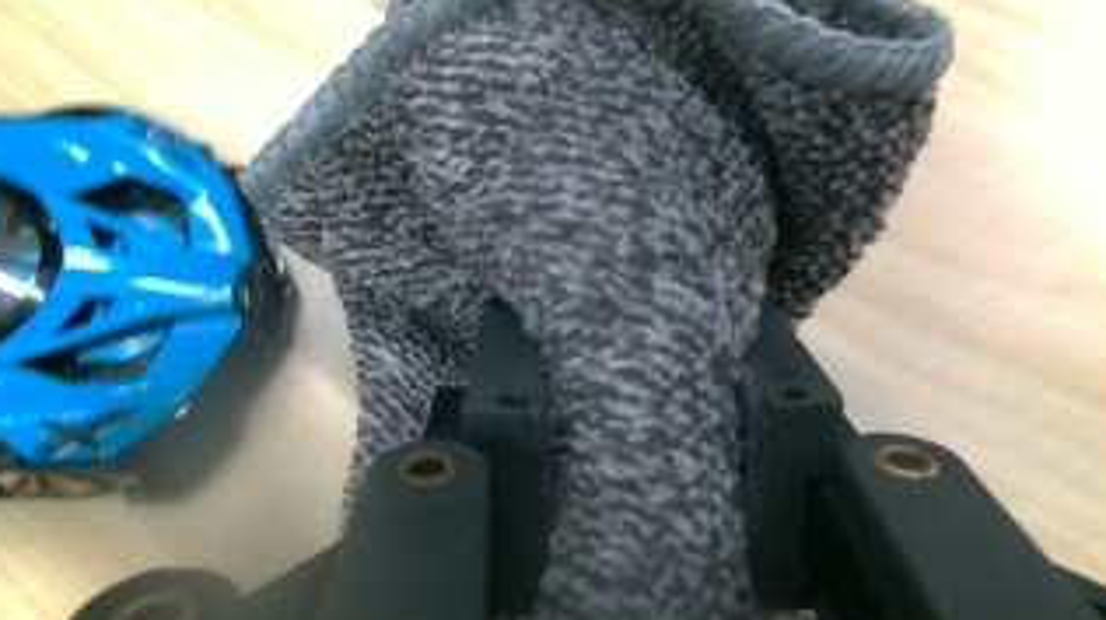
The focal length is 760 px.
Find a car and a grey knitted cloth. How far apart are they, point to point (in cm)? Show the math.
Car: at (54, 292), depth ≈ 11.4 cm
Grey knitted cloth: at (607, 141), depth ≈ 7.7 cm
Offset across the image ≈ 8.2 cm
Depth offset = 11.4 - 7.7 = 3.7 cm
Total distance = √(offset across the image² + depth offset²) = √(8.2² + 3.7²) = 9.0 cm
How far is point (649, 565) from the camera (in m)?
0.069
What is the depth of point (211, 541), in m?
0.125
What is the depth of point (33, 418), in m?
0.110
